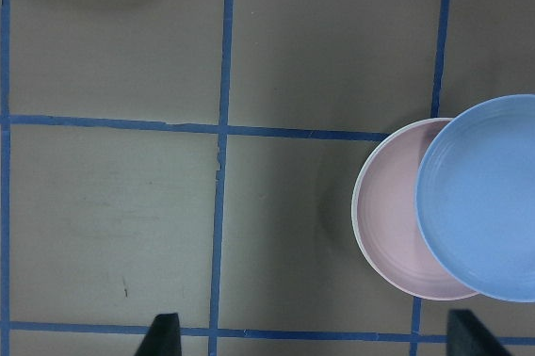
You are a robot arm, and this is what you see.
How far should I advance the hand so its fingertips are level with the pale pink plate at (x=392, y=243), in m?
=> About 0.342 m
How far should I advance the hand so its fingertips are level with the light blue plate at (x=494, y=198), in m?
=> About 0.327 m
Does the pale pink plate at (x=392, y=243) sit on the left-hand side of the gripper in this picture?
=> Nope
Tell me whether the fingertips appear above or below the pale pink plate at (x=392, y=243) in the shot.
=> Below
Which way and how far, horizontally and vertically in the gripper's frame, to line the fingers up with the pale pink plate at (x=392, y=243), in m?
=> Right: 0.122 m / down: 0.071 m
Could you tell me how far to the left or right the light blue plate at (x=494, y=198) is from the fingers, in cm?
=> Right: 23.2 cm
